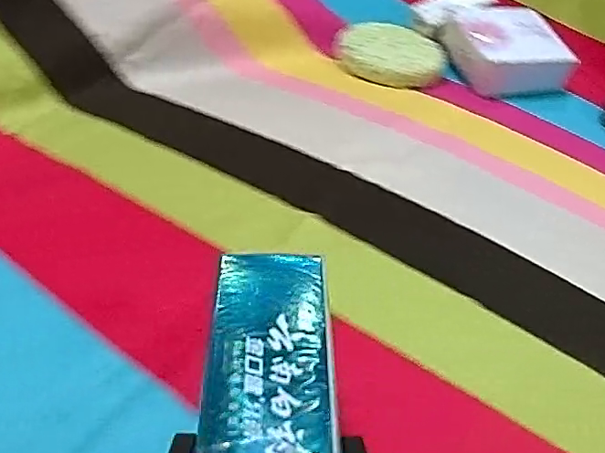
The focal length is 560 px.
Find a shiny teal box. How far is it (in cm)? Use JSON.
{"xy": [273, 403], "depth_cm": 10.7}
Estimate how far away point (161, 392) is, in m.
0.185
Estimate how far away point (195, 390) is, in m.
0.186
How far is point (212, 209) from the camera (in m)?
0.253
